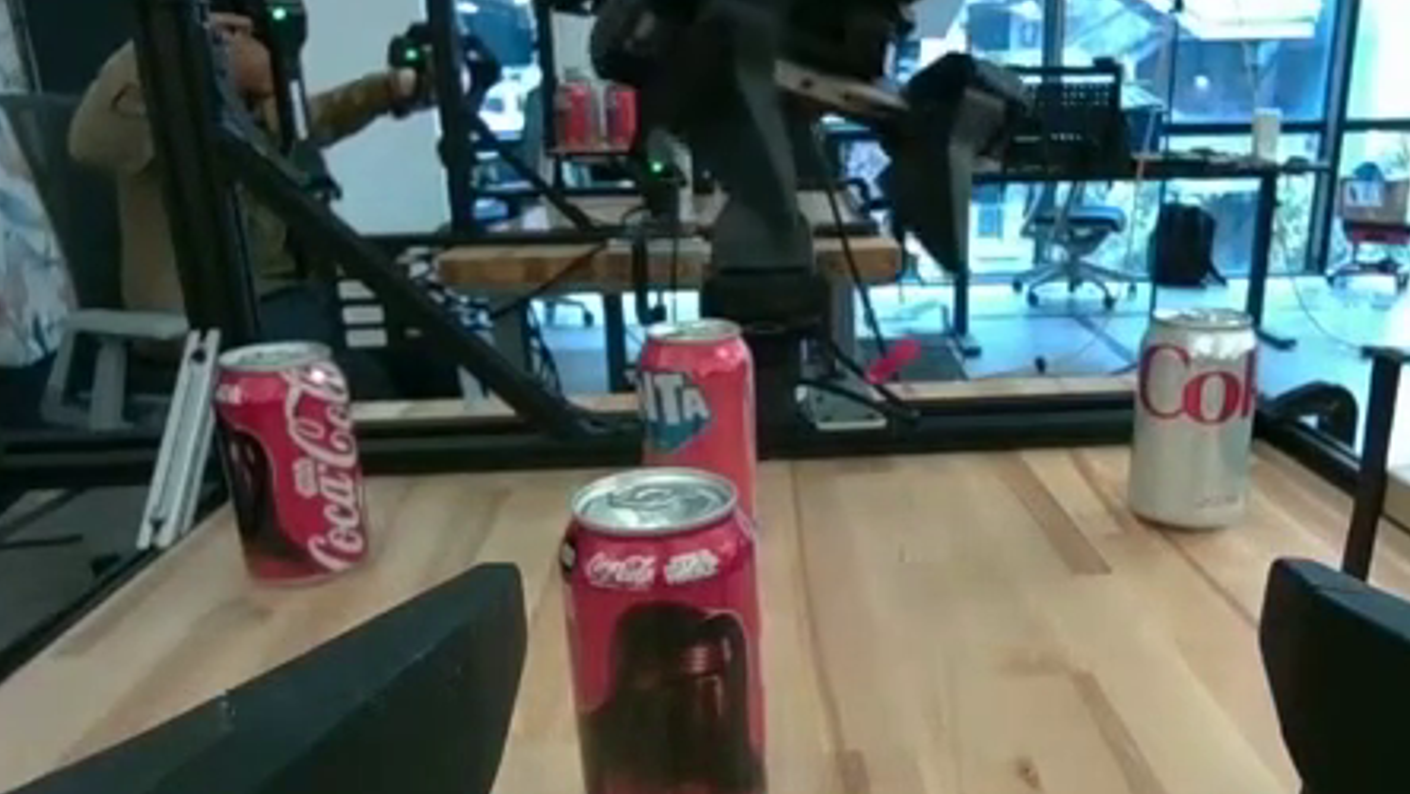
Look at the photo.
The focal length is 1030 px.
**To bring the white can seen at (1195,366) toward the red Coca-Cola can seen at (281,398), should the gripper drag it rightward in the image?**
no

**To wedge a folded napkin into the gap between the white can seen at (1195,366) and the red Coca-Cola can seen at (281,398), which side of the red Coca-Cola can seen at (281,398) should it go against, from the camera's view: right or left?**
right

